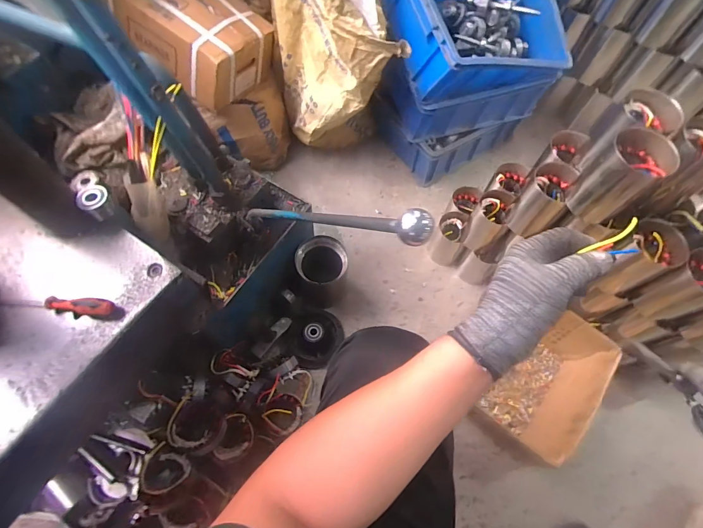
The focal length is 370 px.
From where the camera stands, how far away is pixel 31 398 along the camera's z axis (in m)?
0.444

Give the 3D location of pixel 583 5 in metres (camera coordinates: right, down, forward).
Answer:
(0.655, -0.728, 1.053)

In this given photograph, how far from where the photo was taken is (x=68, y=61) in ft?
2.790

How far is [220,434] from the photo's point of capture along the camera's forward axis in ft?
2.263

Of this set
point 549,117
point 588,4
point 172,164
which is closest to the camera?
point 172,164

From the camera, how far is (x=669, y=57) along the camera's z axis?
3.293 ft

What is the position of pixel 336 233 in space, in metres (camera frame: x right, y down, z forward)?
(-0.043, -0.088, 1.073)

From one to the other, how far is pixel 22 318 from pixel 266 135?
2.430ft

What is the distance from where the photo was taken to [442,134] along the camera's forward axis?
104.6 cm

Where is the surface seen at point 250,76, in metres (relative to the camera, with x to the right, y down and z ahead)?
(-0.265, -0.492, 0.983)

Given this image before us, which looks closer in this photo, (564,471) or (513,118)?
(564,471)

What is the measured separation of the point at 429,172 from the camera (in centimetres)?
112.0

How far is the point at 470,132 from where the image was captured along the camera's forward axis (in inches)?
42.13

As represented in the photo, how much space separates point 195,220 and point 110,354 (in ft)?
0.862

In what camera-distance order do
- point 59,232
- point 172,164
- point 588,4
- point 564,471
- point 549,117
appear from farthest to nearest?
1. point 549,117
2. point 588,4
3. point 564,471
4. point 172,164
5. point 59,232

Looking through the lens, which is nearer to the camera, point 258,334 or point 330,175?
point 258,334

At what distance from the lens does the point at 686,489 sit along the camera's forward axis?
83.5 cm

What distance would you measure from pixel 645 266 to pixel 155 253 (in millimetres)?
813

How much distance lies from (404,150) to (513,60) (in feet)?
1.187

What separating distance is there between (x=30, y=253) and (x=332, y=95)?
2.310 ft

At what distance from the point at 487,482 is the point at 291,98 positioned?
108.3 centimetres

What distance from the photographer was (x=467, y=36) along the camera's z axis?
89.6 centimetres

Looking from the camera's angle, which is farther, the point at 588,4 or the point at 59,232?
the point at 588,4
